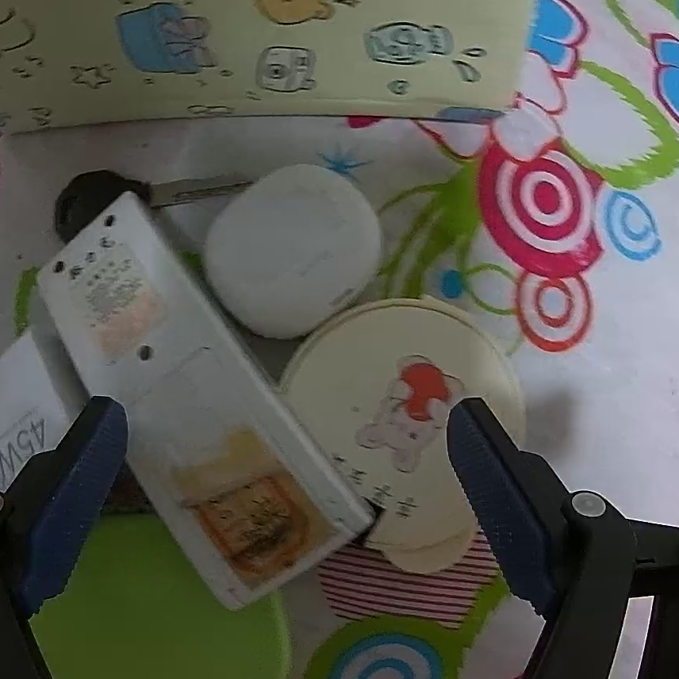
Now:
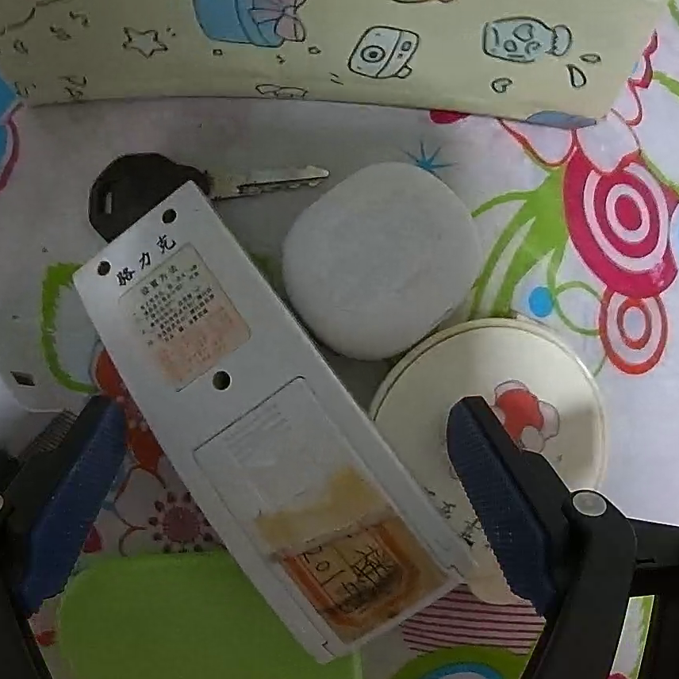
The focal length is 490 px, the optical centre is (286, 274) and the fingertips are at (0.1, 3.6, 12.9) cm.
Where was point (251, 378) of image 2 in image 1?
[168, 350]
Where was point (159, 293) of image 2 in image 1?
[100, 284]
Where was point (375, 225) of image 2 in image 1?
[282, 218]
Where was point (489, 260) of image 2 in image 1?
[400, 247]
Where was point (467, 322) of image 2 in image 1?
[372, 302]
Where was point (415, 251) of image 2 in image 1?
[316, 239]
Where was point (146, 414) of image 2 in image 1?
[88, 386]
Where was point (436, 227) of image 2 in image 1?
[337, 217]
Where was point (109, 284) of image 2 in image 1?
[63, 279]
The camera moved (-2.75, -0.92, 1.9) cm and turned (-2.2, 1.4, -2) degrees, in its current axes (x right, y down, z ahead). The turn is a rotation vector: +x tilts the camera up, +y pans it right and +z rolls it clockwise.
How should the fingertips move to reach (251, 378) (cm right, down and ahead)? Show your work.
Same point in image 1: (168, 350)
Lens distortion: small
With the camera's turn undone = (168, 350) rotated by (2.2, -1.4, 2) degrees = (154, 327)
Parallax in x = 154 - 251 = -97 px
Pixels from centre = 154 - 286 = -132 px
Depth = (focal length · move right - pixels from centre · move ahead) / parallax = (490 · (-2.75) - (-132) · 1.9) / (-97) = (-1347.5 - (-250.8)) / (-97) = -1096.7 / (-97) = 11.3 cm
Right of the camera = (x - centre x) · depth / focal length = (251 - 286) · 11.3 / 490 = -0.8 cm
Down from the camera = (y - centre y) · depth / focal length = (378 - 274) · 11.3 / 490 = 2.4 cm
From the fingertips = (right, down, depth) - fingertips = (-0.8, 2.4, 11.3) - (0.1, 3.6, 12.9) = (-0.9, -1.2, -1.6) cm
Would the fingertips close on that exact spot? maybe
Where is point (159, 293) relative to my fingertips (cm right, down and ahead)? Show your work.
Same point in image 1: (100, 284)
Lens distortion: too large to triangulate
Estimated depth ≈ 12.0 cm
Right of the camera = (x - centre x) · depth / focal length = (159 - 286) · 12.0 / 490 = -3.1 cm
Down from the camera = (y - centre y) · depth / focal length = (293 - 274) · 12.0 / 490 = 0.5 cm
From the fingertips = (right, down, depth) - fingertips = (-3.1, 0.5, 12.0) - (0.1, 3.6, 12.9) = (-3.2, -3.1, -0.9) cm
Would the fingertips close on that exact spot? no
